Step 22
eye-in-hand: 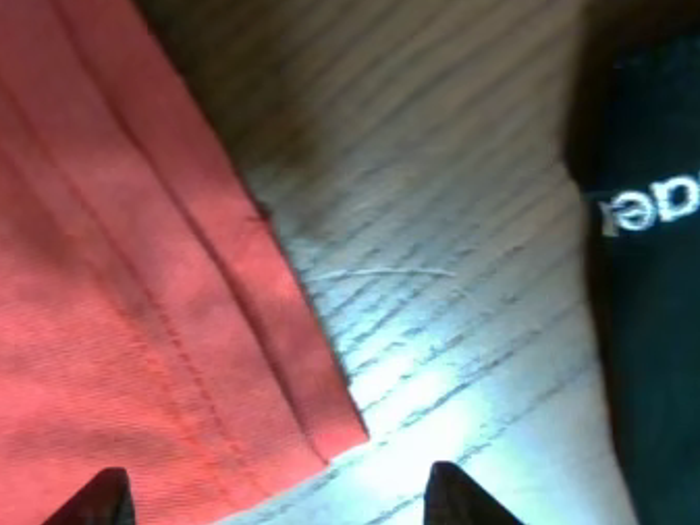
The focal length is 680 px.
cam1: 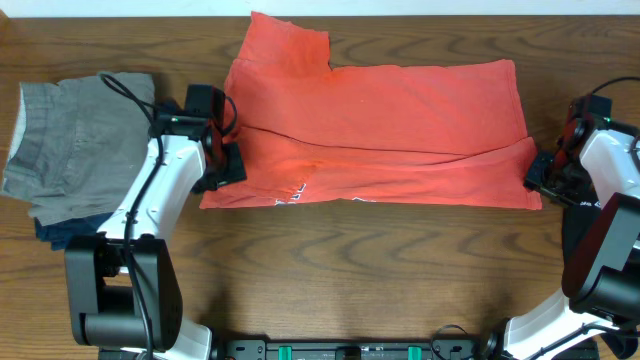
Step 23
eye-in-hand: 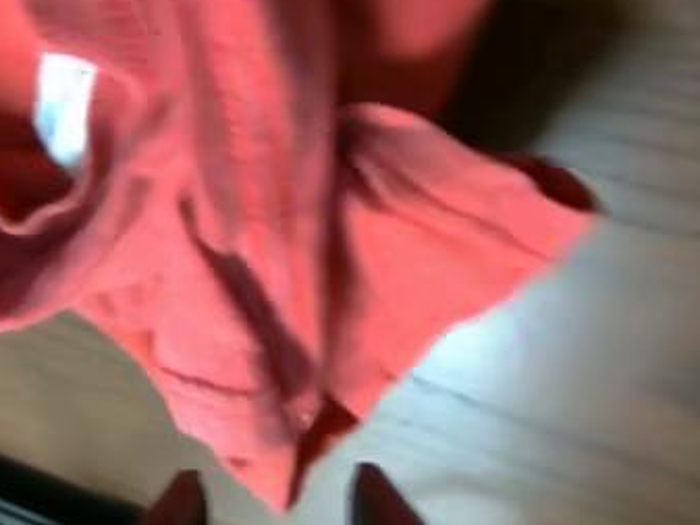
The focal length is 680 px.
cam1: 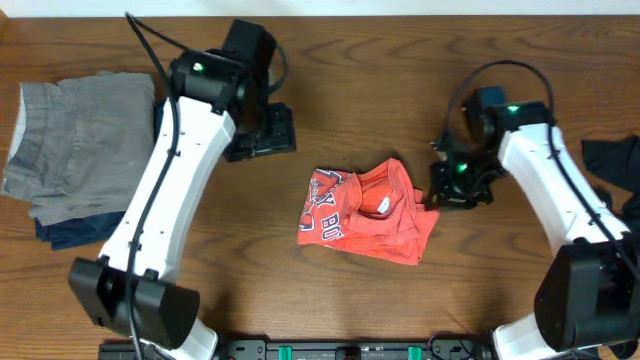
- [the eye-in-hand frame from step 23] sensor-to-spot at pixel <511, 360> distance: 0.21 m.
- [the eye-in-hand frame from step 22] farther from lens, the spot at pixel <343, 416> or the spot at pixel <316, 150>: The spot at pixel <343, 416>.
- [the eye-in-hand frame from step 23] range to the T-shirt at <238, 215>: 0.13 m.
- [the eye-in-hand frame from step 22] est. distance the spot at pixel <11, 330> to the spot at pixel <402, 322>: 0.07 m.
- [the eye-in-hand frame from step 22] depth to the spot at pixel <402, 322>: 0.13 m.
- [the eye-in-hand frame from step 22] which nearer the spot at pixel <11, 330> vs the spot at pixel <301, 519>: The spot at pixel <11, 330>.
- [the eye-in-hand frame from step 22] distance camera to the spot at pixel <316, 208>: 0.12 m.
